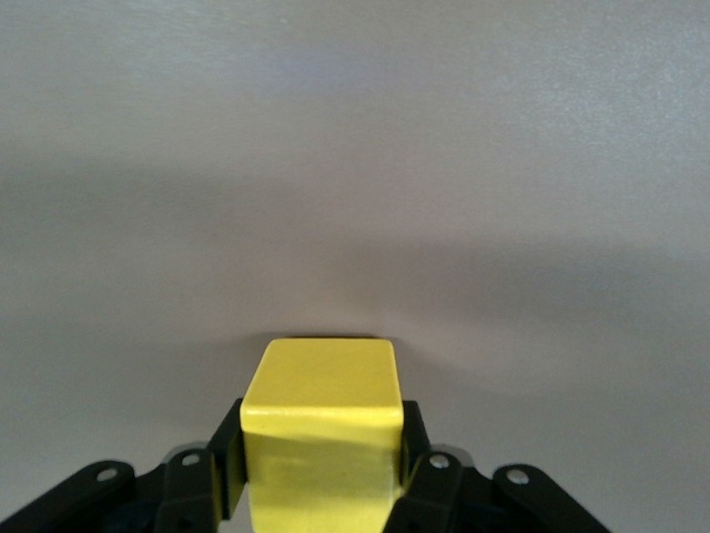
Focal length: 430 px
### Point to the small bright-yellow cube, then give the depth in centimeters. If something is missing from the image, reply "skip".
(x=322, y=422), 13 cm

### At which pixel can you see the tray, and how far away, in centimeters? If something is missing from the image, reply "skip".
skip

